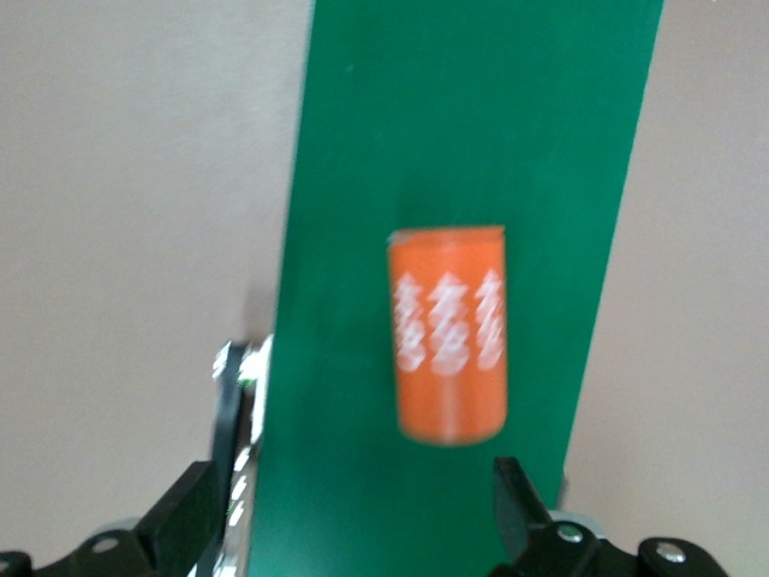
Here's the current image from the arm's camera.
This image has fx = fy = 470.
To center the gripper on the orange cylinder @ (447, 271), go left or right?
Right for the orange cylinder @ (447, 271).
